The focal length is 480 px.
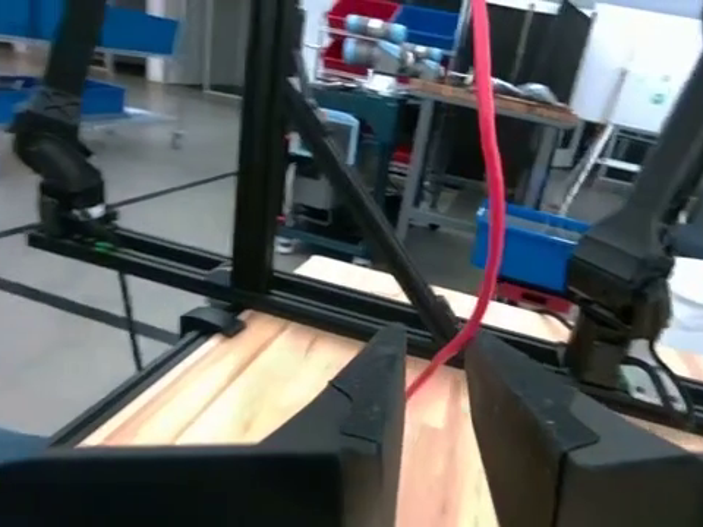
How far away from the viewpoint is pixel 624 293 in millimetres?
386

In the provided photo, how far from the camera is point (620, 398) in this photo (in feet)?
1.384

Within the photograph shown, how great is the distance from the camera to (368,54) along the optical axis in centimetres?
221.5

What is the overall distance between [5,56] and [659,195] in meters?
4.288

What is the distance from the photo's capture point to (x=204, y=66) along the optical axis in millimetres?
5879

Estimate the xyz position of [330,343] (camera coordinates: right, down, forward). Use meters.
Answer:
(-0.020, 0.080, 0.476)

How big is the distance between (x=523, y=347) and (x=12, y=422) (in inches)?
54.87

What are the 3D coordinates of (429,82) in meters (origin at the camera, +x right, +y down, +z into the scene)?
(0.363, -0.829, 2.150)

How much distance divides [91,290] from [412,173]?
58.33 inches

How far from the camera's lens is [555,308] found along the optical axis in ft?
6.086

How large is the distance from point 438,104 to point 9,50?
3.108m

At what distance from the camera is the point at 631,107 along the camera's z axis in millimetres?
3981

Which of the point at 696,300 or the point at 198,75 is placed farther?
the point at 198,75

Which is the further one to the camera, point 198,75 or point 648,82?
point 198,75

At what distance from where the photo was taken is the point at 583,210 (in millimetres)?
4035

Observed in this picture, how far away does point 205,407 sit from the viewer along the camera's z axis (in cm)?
37.0

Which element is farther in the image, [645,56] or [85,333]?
[645,56]

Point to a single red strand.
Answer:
(494, 195)
